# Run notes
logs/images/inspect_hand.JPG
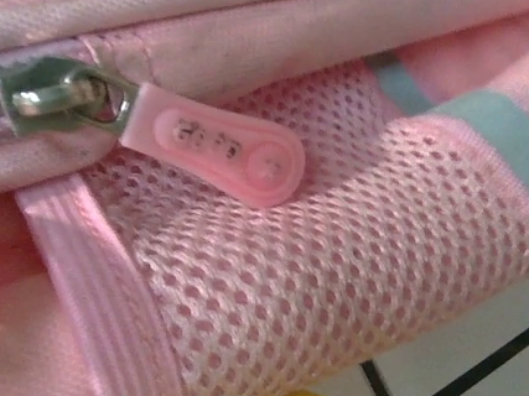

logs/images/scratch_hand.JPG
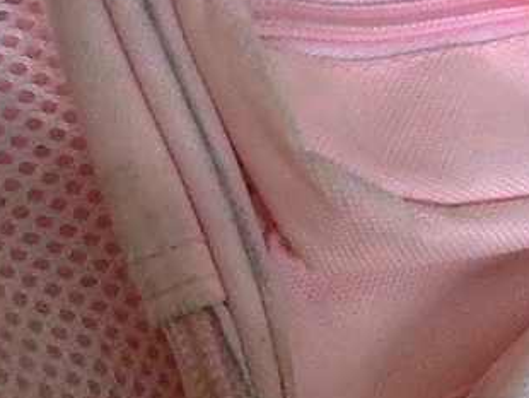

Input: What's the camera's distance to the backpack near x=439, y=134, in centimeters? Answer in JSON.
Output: {"result_cm": 12}
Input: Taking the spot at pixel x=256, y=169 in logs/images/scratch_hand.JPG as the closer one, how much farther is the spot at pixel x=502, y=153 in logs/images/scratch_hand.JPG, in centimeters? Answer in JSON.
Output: {"result_cm": 2}
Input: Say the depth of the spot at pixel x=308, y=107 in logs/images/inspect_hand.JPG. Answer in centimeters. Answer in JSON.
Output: {"result_cm": 8}
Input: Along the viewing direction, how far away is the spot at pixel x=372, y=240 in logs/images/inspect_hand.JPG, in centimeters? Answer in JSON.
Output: {"result_cm": 7}
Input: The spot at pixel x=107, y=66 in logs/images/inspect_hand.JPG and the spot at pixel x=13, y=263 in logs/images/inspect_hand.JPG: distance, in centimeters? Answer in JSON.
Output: {"result_cm": 3}
